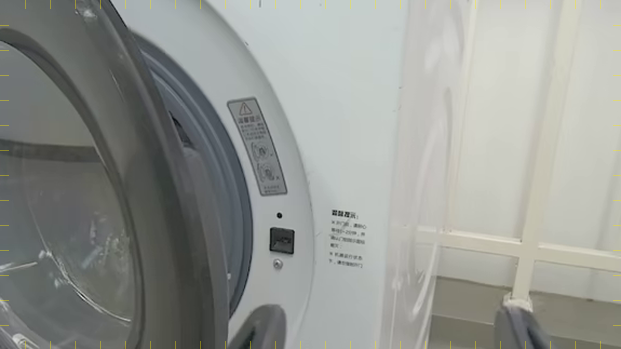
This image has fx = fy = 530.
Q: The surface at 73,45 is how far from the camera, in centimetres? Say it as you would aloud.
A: Thirty-three centimetres
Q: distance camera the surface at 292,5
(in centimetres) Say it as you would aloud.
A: Forty centimetres
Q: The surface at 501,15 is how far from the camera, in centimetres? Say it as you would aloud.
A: One hundred sixteen centimetres
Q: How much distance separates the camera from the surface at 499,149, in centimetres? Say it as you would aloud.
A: One hundred twenty-one centimetres
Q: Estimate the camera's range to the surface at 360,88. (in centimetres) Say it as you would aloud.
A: Thirty-nine centimetres
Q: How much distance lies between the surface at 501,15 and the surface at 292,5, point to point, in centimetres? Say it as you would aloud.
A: Ninety centimetres
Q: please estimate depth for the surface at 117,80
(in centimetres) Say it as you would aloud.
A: Thirty-one centimetres
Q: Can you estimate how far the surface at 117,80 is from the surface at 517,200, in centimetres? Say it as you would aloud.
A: One hundred nine centimetres
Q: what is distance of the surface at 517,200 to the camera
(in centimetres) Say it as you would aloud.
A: One hundred twenty-one centimetres
